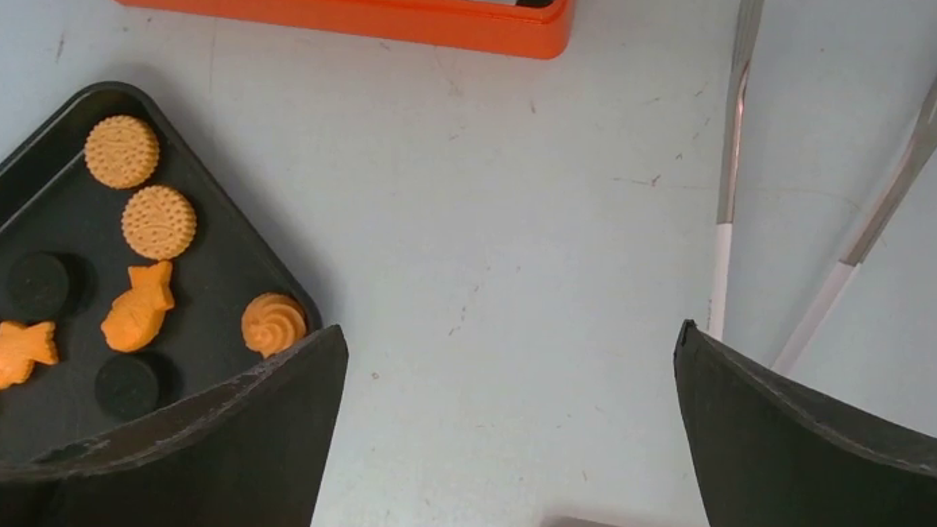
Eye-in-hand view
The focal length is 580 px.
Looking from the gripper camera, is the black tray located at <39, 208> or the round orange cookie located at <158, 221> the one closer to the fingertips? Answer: the round orange cookie
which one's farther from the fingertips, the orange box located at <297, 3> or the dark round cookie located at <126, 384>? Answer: the dark round cookie
